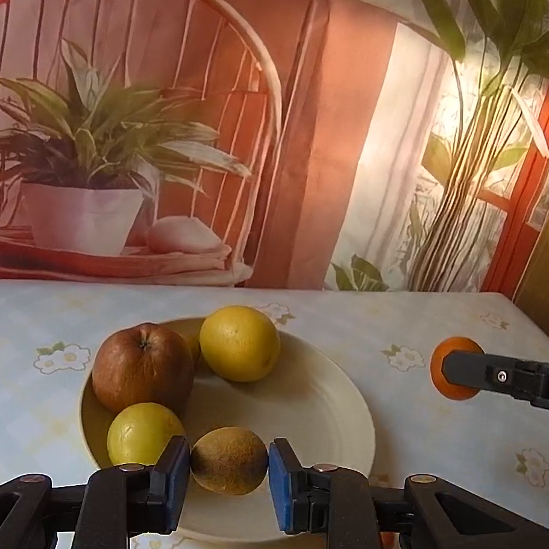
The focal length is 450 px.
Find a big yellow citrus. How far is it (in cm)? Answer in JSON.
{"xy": [242, 343], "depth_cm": 31.1}
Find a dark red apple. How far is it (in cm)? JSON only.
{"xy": [141, 367], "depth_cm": 26.8}
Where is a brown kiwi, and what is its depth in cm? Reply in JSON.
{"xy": [229, 458], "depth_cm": 14.4}
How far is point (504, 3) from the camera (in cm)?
36.8
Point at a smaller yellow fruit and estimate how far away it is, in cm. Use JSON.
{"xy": [141, 433], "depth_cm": 23.8}
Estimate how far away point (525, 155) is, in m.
0.514
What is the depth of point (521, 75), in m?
0.433
